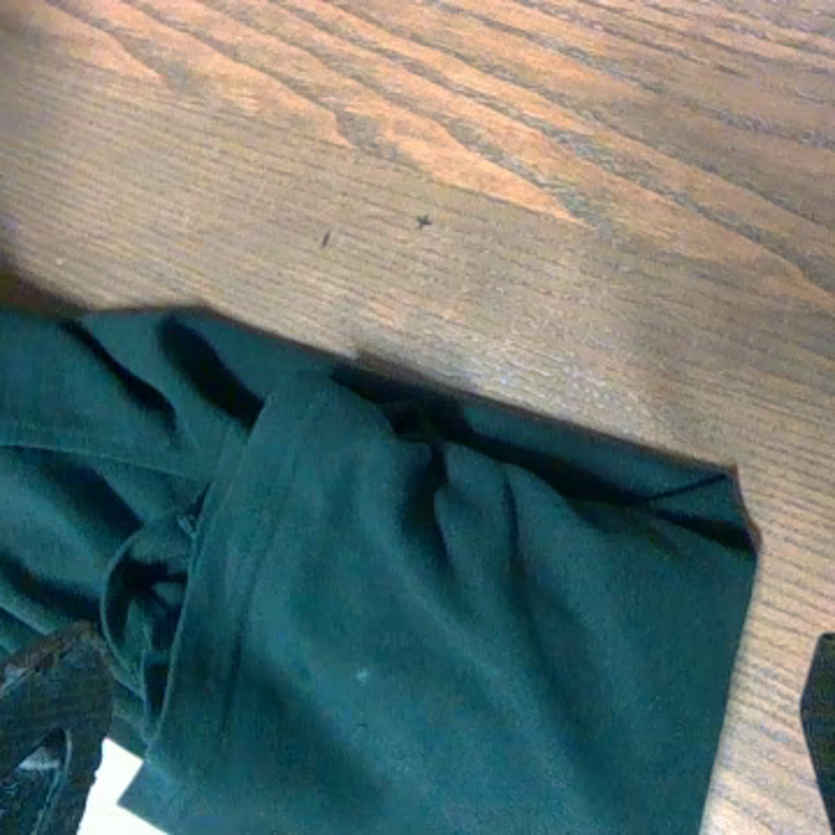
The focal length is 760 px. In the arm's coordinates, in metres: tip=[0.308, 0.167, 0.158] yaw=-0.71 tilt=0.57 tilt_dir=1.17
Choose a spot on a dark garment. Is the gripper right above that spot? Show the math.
Dark garment: pixel (414, 590)
Where the gripper would land: (549, 575)
Error right in the picture ≈ -0.042 m
Error up in the picture ≈ -0.005 m
Picture right, in the arm's axes = (cos(yaw), sin(yaw)) = (cos(-0.71), sin(-0.71)) = (0.758, -0.652)
Picture up, in the arm's axes = (-sin(yaw), cos(yaw)) = (0.652, 0.758)
Move = error right · picture right + error up · picture up = -0.042 · (0.758, -0.652) + (-0.005) · (0.652, 0.758) = (-0.035, 0.024) m
New position = tip + move = (0.308, 0.167) + (-0.035, 0.024) = (0.273, 0.191) m
Length of the move = √((-0.035)² + 0.024²) = 0.042 m
Lined up (within 0.02 m)? 0.042 ≥ 0.02, so no
